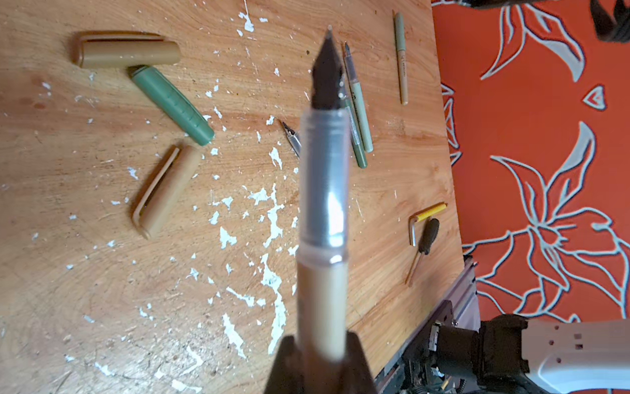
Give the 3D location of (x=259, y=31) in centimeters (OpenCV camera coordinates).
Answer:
(-4.8, -13.4, 28.0)

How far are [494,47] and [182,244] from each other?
2.462ft

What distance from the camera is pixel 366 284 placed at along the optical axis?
1.317 feet

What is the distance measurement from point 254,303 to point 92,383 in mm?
110

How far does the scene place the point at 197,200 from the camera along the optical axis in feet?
0.755

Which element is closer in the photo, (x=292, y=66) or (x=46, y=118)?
(x=46, y=118)

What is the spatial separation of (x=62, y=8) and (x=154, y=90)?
5.7 cm

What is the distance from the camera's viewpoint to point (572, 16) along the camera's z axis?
24.34 inches

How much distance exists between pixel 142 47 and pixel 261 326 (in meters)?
0.202

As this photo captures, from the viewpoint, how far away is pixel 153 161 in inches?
8.09

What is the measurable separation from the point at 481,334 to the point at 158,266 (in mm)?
454

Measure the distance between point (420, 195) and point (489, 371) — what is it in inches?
9.38

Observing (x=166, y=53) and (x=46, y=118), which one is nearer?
(x=46, y=118)

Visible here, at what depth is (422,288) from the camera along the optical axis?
534 mm

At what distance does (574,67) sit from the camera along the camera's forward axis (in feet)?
2.066

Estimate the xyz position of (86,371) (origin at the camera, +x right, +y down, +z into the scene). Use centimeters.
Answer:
(-11.5, 8.1, 17.8)

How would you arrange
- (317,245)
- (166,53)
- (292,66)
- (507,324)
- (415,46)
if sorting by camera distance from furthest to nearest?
(415,46) → (507,324) → (292,66) → (166,53) → (317,245)

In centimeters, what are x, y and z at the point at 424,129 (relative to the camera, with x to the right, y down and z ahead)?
(19.4, -11.5, 59.4)

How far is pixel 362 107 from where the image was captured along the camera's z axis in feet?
1.303

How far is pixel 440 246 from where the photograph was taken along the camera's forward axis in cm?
61.8

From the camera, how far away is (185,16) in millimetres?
225

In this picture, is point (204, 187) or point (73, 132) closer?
point (73, 132)

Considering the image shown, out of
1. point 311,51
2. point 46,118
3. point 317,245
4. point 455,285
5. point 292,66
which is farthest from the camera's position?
point 455,285
